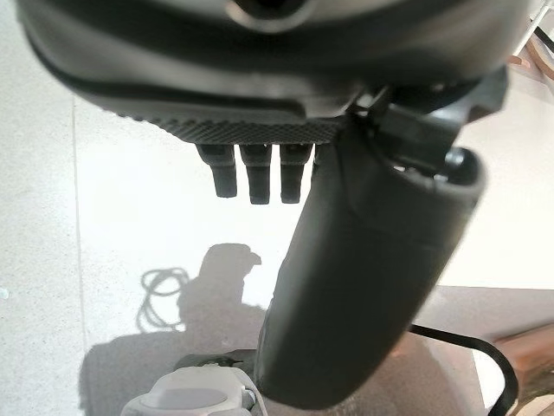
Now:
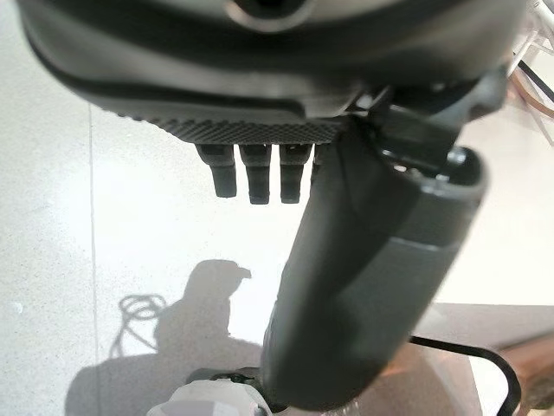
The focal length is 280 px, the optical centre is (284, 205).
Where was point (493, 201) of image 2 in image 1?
[503, 180]
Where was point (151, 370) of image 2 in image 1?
[140, 355]
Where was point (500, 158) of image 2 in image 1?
[513, 134]
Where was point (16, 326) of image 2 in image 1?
[2, 311]
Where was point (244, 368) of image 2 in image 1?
[235, 351]
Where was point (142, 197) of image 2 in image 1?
[128, 179]
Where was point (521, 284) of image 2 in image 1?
[529, 266]
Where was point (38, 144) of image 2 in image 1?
[19, 126]
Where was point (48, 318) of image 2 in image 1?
[34, 303]
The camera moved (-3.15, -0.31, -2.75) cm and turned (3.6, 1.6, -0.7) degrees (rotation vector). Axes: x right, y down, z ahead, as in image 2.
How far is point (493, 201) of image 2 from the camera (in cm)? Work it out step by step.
Match in image 1: (503, 180)
Lens distortion: small
Without the rotation = (503, 180) rotated by (-3.6, -1.6, 0.7) degrees = (490, 201)
Shift in x = 490 - 493 = -3 px, too small to triangulate
Estimated depth: about 103.8 cm
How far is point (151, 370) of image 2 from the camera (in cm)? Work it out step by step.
Match in image 1: (140, 355)
Lens distortion: small
Without the rotation = (140, 355) rotated by (-3.6, -1.6, 0.7) degrees = (122, 379)
Shift in x = 122 - 151 = -29 px
Pixels from centre = 122 - 284 = -162 px
Depth = (focal length * move right - pixels from centre * move ahead) / shift = (280 * (-3.15) - (-162) * (-2.75)) / (-29) = (-882 - 445.5) / (-29) = -1327.5 / (-29) = 45.8 cm
